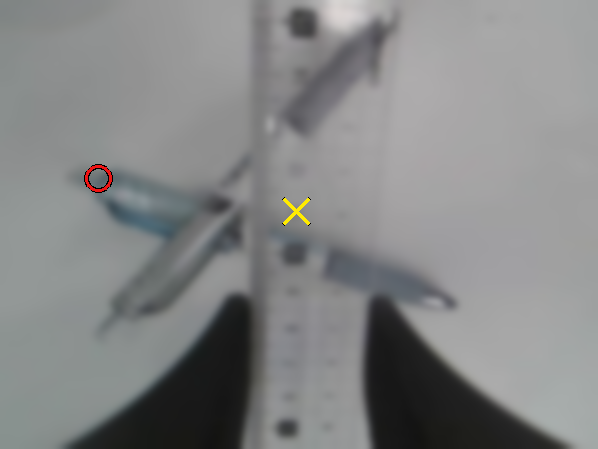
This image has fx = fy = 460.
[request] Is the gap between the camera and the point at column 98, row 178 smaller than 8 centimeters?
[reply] no
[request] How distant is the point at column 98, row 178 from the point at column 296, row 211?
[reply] 8.9 centimeters
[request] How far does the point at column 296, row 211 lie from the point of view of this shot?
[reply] 11.3 centimeters
